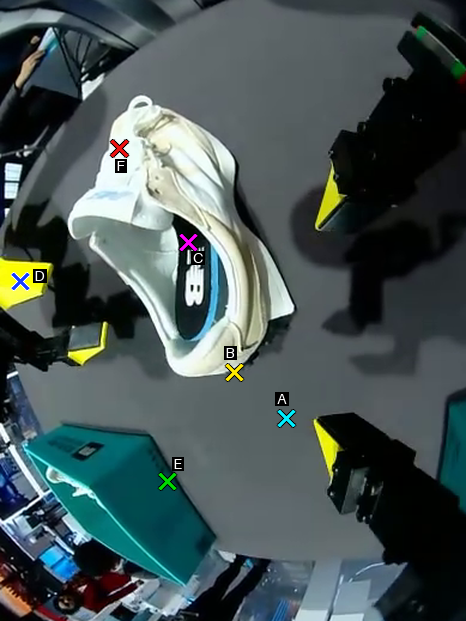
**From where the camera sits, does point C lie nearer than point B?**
yes

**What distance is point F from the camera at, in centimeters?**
16.2

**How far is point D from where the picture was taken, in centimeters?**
11.8

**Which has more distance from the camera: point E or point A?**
point E

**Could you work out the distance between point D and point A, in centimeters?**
27.2

